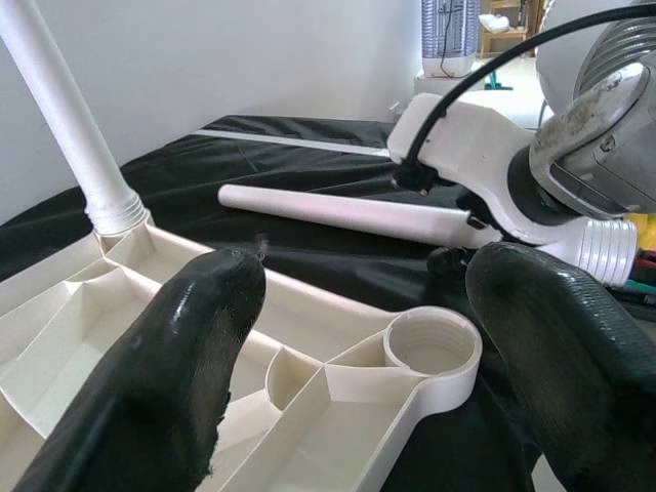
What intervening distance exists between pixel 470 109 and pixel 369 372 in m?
0.17

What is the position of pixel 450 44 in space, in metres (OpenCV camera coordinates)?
(0.388, -0.657, 1.350)

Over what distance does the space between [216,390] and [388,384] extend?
15.5 cm

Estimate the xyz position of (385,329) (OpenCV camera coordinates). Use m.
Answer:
(0.031, 0.047, 0.237)

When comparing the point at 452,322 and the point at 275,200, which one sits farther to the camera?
the point at 275,200

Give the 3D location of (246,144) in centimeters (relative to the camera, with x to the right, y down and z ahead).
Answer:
(-13.2, -16.0, 65.2)

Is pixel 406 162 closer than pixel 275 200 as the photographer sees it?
Yes

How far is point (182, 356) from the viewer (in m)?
0.06

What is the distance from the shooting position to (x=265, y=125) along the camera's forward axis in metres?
0.72

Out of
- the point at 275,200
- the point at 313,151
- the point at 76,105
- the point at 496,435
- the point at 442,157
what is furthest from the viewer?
the point at 313,151

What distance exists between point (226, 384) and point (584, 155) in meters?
0.21

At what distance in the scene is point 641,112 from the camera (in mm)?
181

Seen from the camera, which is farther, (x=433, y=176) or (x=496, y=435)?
(x=433, y=176)

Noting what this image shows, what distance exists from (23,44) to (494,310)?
0.38 m

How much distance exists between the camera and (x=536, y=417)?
0.08m

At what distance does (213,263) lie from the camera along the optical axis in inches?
3.29

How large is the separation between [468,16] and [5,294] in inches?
56.06

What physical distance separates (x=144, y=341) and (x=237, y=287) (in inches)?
0.93

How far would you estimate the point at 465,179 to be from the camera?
0.846ft

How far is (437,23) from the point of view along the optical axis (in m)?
1.33

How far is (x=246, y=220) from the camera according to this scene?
17.07 inches

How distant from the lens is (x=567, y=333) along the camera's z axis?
67mm

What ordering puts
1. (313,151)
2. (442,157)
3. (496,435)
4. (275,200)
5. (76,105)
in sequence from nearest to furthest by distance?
1. (496,435)
2. (442,157)
3. (76,105)
4. (275,200)
5. (313,151)
